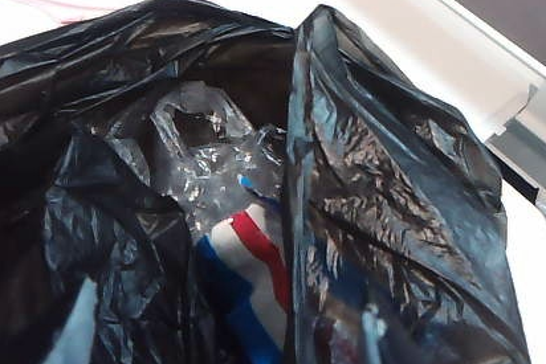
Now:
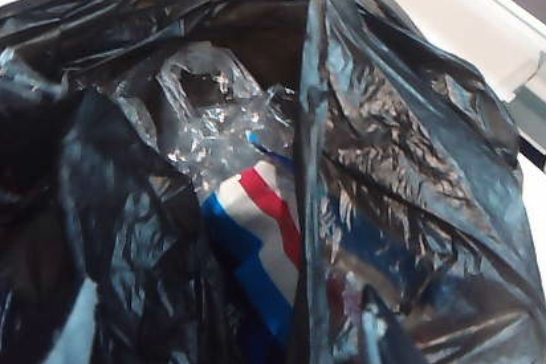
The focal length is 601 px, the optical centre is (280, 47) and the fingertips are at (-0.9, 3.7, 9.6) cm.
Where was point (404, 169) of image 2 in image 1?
[388, 217]
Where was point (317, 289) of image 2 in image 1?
[304, 341]
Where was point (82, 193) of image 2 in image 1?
[70, 246]
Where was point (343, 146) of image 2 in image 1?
[329, 195]
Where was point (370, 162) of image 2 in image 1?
[355, 210]
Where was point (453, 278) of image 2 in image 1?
[437, 325]
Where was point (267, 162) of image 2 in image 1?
[257, 204]
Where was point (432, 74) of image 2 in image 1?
[417, 120]
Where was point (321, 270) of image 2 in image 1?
[308, 321]
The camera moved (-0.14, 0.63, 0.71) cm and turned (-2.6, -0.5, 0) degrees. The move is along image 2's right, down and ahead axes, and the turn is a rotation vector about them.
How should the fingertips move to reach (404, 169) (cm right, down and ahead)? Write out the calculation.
Same point in image 1: (388, 217)
Lens distortion: small
With the camera's turn undone = (388, 217) rotated by (2.6, 0.5, 0) degrees = (392, 188)
Parallax in y = 188 - 169 = 19 px
Pixels from centre = 188 - 47 = 141 px
Depth = (focal length × move down - pixels from centre × move ahead) / parallax = (601 × 0.63 - 141 × 0.71) / 19 = (378.63 - 100.11) / 19 = 278.52 / 19 = 14.7 cm
Right of the camera = (x - centre x) × depth / focal length = (404 - 280) × 14.7 / 601 = 3.0 cm
Down from the camera = (y - centre y) × depth / focal length = (169 - 47) × 14.7 / 601 = 3.0 cm
From the fingertips = (right, down, depth) - fingertips = (3.0, 3.0, 14.7) - (-0.9, 3.7, 9.6) = (3.9, -0.7, 5.1) cm
Would closing now pinch that exact spot? no
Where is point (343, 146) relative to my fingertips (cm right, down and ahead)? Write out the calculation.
Same point in image 1: (329, 195)
Lens distortion: small
With the camera's turn undone = (329, 195) rotated by (2.6, 0.5, 0) degrees = (334, 166)
Parallax in y = 166 - 146 = 20 px
Pixels from centre = 166 - 47 = 119 px
Depth = (focal length × move down - pixels from centre × move ahead) / parallax = (601 × 0.63 - 119 × 0.71) / 20 = (378.63 - 84.49) / 20 = 294.14 / 20 = 14.7 cm
Right of the camera = (x - centre x) × depth / focal length = (343 - 280) × 14.7 / 601 = 1.5 cm
Down from the camera = (y - centre y) × depth / focal length = (146 - 47) × 14.7 / 601 = 2.4 cm
From the fingertips = (right, down, depth) - fingertips = (1.5, 2.4, 14.7) - (-0.9, 3.7, 9.6) = (2.4, -1.3, 5.1) cm
Would closing now pinch that exact spot? no
